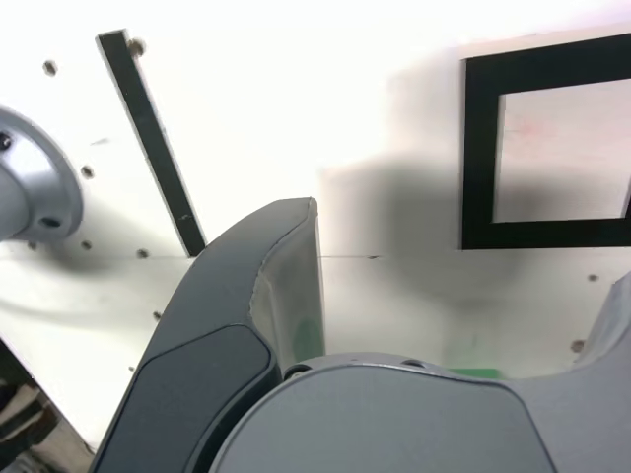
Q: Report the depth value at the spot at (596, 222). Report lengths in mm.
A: About 202 millimeters.
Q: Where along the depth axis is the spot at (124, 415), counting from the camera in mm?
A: About 63 millimeters.
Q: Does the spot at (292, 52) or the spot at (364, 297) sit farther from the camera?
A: The spot at (364, 297).
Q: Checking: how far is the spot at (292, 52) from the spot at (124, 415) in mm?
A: About 179 millimeters.
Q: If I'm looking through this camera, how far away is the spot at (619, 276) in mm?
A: About 215 millimeters.
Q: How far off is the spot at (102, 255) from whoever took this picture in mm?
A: About 307 millimeters.
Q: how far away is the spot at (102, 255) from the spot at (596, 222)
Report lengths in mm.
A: About 338 millimeters.
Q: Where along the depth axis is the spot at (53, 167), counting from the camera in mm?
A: About 258 millimeters.
